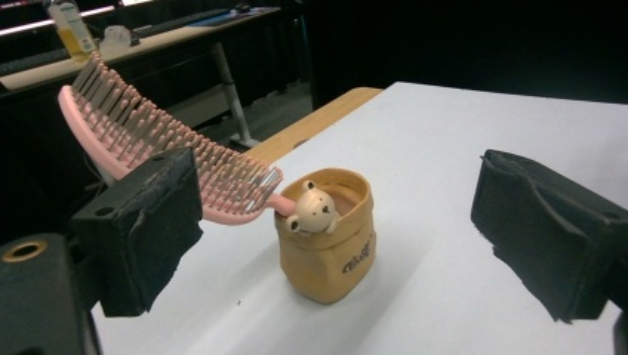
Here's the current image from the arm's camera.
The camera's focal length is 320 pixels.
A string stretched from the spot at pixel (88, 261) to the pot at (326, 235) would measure 6.5 inches.
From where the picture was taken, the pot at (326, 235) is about 8.6 inches away.
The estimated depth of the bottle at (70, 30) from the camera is 38.1 inches.
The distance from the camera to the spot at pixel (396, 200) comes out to 13.7 inches.
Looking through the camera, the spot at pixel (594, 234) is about 2.4 inches away.
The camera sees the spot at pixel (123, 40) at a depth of 41.4 inches.
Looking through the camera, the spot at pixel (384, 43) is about 51.3 inches away.
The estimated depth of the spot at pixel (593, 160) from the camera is 13.7 inches.
